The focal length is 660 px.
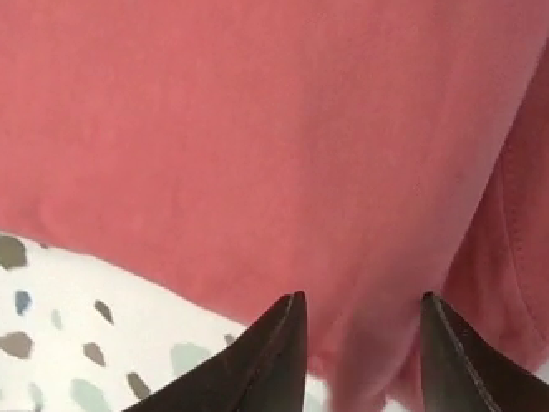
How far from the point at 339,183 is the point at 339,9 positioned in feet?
0.15

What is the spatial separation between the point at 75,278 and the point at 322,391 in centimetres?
10.5

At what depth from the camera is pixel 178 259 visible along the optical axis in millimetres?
212

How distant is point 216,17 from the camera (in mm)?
190

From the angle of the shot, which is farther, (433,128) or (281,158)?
(281,158)

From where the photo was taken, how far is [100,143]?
0.21 m

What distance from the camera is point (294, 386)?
92mm

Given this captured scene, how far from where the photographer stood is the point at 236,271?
0.21m

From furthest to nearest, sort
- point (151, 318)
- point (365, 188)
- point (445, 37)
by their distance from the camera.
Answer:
1. point (151, 318)
2. point (365, 188)
3. point (445, 37)

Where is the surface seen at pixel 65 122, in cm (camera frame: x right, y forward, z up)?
(-6.3, 21.0, 2.5)

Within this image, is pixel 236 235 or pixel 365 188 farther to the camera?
pixel 236 235

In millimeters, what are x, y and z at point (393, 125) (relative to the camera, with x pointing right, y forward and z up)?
(31, 169, 21)

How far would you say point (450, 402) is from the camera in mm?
82

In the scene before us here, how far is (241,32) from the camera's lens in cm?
18.8

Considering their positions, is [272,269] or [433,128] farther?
[272,269]

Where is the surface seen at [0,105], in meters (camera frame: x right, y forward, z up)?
(-0.082, 0.212, 0.030)

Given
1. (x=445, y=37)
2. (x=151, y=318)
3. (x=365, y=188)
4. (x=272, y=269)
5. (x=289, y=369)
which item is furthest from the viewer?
(x=151, y=318)

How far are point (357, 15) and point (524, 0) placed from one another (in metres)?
0.04

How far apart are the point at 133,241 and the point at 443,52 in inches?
4.49

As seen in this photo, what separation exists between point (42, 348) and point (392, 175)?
0.17m

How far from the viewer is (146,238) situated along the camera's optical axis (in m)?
0.21

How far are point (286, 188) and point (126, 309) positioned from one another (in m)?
0.09

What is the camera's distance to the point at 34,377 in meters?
0.28
